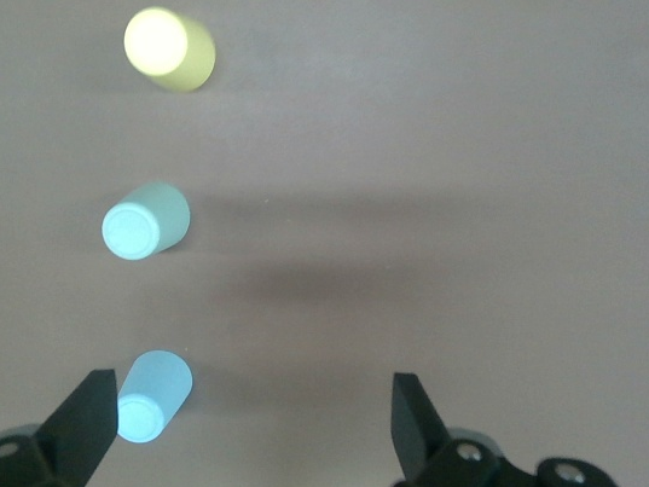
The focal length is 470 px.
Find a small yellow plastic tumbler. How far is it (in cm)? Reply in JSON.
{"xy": [168, 45], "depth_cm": 40.7}
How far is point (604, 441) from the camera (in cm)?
55.8
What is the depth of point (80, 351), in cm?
55.9
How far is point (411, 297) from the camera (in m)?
0.532
